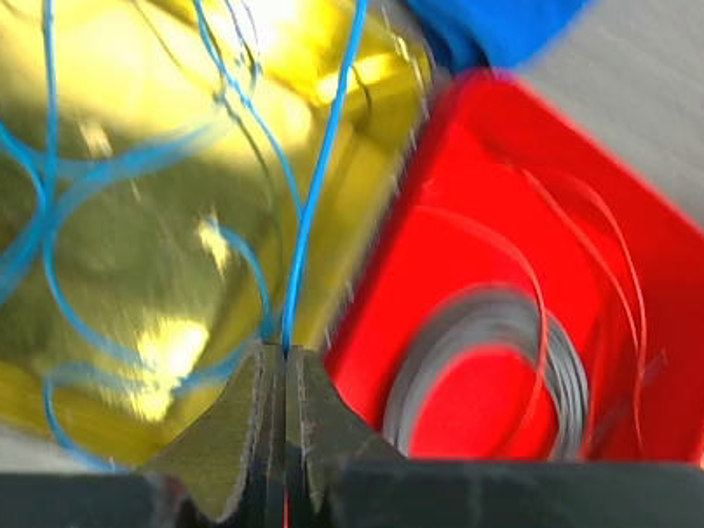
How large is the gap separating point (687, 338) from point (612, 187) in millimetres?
90

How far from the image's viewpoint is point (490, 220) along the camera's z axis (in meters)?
0.32

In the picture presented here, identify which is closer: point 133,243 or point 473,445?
point 133,243

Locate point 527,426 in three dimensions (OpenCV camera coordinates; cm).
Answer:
(8.4, 7.8, 33.5)

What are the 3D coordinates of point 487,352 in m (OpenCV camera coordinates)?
(0.062, 0.041, 0.323)

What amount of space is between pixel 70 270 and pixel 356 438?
0.17 m

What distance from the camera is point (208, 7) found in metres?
0.25

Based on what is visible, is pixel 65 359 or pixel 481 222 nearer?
pixel 65 359

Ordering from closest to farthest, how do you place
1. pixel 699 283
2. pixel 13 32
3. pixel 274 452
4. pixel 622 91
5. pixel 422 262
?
pixel 274 452 → pixel 13 32 → pixel 422 262 → pixel 699 283 → pixel 622 91

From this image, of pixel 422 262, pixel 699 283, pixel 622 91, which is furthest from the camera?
pixel 622 91

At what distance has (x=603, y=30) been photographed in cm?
35.8

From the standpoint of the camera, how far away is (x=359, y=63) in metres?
0.26

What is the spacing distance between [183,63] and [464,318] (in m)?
0.16

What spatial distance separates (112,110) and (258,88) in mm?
57

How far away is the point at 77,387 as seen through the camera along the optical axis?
0.23m

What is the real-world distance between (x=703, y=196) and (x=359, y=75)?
0.23 m

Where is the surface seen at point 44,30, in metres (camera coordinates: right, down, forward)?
(-0.106, -0.080, 0.228)

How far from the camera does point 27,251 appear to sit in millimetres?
226

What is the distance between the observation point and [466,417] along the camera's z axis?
0.32 meters

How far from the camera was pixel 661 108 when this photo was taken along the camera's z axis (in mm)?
380

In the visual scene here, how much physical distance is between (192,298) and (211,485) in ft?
0.61

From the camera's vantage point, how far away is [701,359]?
1.074 ft

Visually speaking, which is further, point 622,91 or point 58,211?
point 622,91
